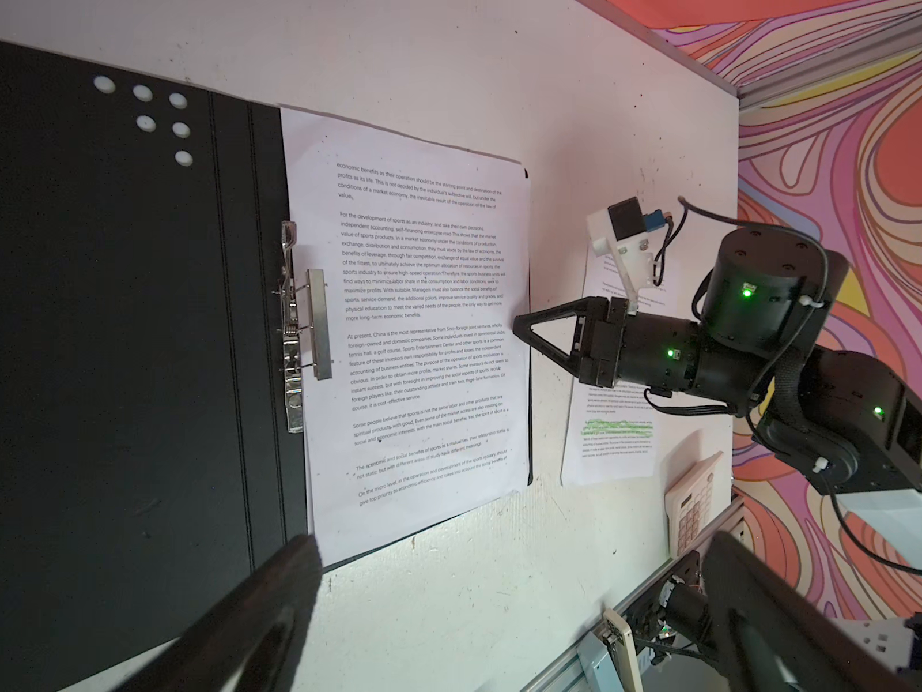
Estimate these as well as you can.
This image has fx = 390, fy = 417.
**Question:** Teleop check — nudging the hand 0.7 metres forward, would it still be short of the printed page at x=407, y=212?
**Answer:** Nope.

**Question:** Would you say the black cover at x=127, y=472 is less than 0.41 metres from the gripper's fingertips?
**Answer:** Yep.

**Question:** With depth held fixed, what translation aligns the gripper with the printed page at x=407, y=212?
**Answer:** Left 0.075 metres, up 0.034 metres.

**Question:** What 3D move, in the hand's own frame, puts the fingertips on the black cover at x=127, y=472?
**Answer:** Left 0.212 metres, down 0.073 metres, forward 0.106 metres.

